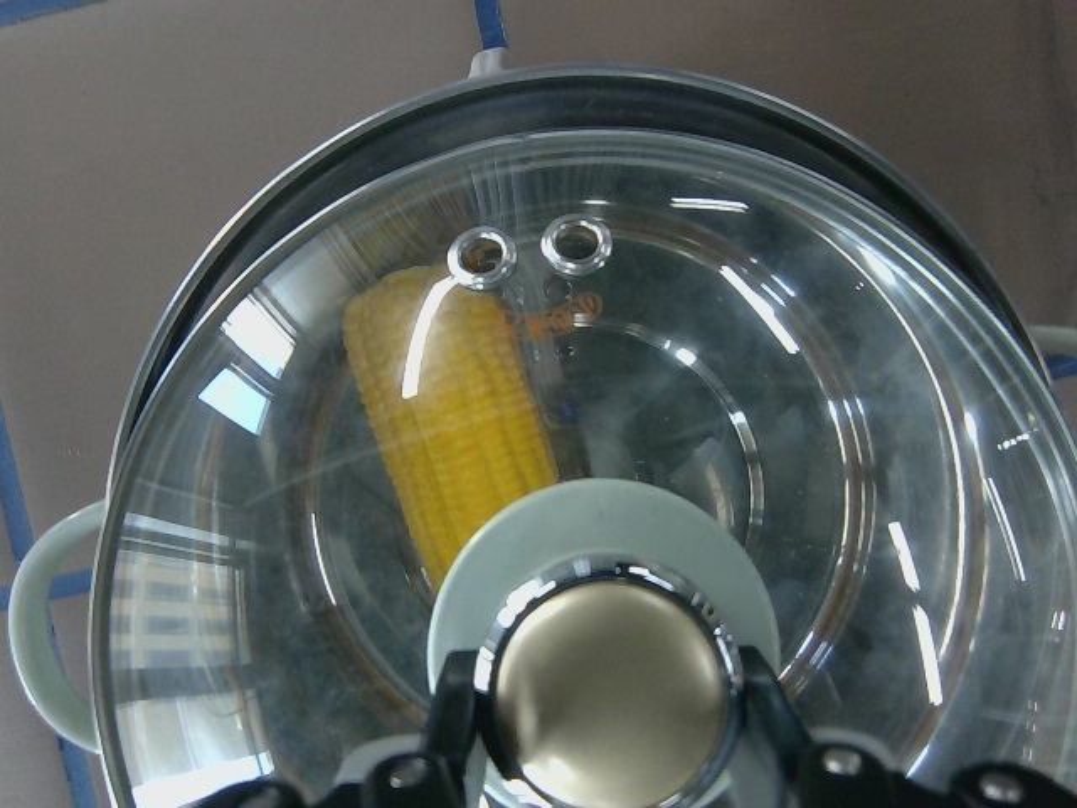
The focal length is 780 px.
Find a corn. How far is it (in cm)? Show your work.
Location: (453, 419)
Endpoints: (377, 444), (529, 390)
Span in pixels = √((529 − 377)² + (444 − 390)²) = 161 px
Physical span ≈ 4.2 cm
Depth = focal length × physical span ÷ span in pixels = 780 × 4.2 ÷ 161 = 20.3 cm
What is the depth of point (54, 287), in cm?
32.2
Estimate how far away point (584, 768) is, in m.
0.130
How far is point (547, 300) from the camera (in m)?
0.201
